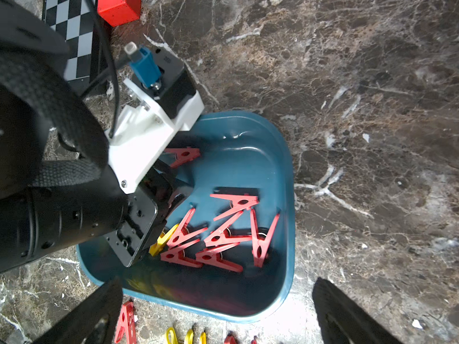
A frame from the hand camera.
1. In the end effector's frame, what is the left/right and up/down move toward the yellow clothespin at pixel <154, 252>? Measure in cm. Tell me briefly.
Go 8.1 centimeters left and 10.7 centimeters down.
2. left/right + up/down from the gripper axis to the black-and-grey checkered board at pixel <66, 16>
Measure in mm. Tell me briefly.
Move 249 millimeters left and 167 millimeters up.
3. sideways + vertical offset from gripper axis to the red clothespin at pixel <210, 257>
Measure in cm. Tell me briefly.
Move 0.8 centimeters left and 9.3 centimeters down.
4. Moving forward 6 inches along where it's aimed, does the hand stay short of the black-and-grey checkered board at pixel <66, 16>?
yes
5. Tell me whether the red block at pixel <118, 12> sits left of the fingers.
yes
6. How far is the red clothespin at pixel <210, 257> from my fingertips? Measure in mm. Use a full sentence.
The distance separating the red clothespin at pixel <210, 257> from the fingertips is 138 millimeters.
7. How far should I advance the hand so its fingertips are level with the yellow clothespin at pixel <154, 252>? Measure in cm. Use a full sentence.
Along the gripper's pointing direction, the yellow clothespin at pixel <154, 252> lies ahead of the fingertips by 12.1 centimeters.
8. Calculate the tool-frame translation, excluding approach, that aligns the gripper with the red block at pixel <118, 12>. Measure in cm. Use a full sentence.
It's 14.9 centimeters left and 16.5 centimeters up in the gripper's frame.
